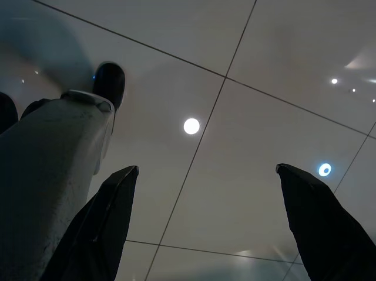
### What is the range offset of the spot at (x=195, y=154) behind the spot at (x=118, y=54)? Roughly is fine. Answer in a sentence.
The range offset of the spot at (x=195, y=154) beyond the spot at (x=118, y=54) is 15 cm.

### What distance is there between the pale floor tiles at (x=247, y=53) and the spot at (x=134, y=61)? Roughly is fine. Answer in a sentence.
The pale floor tiles at (x=247, y=53) and the spot at (x=134, y=61) sit about 29 cm from each other.

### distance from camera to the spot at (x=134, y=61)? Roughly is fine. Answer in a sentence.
The distance between the lens and the spot at (x=134, y=61) is 57 cm.

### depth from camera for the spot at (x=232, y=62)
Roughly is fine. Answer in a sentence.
The scene depth at the spot at (x=232, y=62) is 63 cm.

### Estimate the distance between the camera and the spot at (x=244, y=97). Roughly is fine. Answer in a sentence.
The distance between the lens and the spot at (x=244, y=97) is 67 cm.

